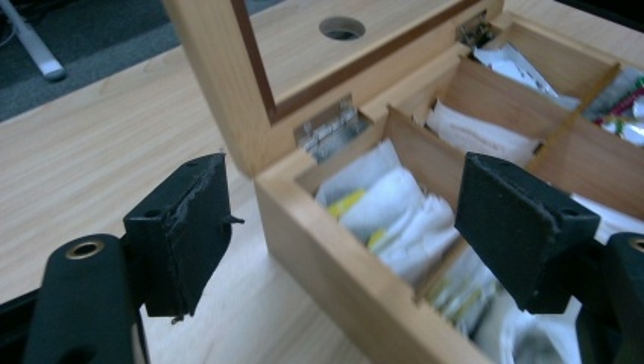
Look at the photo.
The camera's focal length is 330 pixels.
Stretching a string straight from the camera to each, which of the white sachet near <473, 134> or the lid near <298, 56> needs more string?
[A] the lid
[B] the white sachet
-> A
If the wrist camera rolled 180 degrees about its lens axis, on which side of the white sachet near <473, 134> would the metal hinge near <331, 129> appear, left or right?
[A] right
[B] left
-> A
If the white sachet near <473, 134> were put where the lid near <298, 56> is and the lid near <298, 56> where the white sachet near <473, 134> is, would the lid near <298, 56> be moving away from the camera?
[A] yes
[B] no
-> B
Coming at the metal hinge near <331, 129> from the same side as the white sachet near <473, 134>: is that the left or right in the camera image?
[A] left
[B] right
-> B
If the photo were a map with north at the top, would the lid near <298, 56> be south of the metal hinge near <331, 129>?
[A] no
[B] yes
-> A
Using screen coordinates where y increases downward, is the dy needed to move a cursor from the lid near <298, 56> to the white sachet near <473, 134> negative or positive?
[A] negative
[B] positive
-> B
